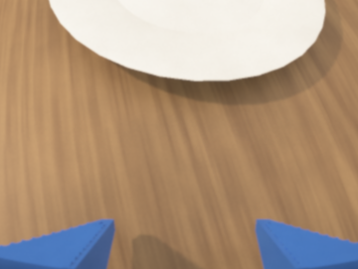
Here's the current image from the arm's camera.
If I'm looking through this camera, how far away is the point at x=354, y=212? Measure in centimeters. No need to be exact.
Its depth is about 14 cm.
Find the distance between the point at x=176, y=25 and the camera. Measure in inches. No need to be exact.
Its depth is about 7 in.
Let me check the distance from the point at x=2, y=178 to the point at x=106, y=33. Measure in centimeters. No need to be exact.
roughly 9 cm
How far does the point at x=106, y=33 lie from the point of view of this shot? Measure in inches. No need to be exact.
That's 6 in.
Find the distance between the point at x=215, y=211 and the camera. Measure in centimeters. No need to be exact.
Close to 14 cm.
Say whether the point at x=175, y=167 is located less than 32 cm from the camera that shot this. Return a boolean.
true
